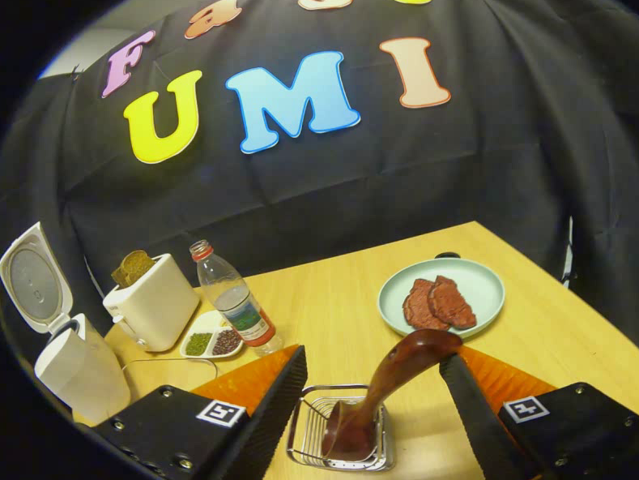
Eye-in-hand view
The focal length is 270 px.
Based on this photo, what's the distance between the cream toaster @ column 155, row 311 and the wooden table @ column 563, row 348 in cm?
about 70.7 cm
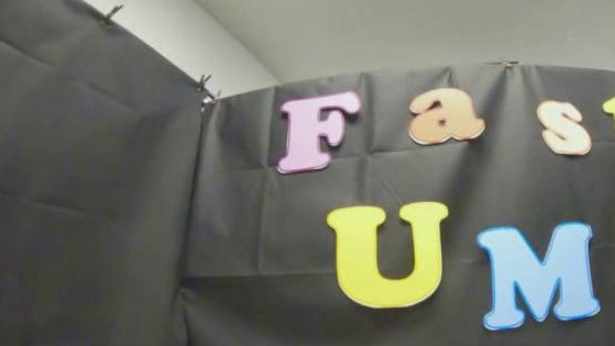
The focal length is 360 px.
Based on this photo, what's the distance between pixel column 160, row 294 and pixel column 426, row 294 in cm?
about 68.9 cm
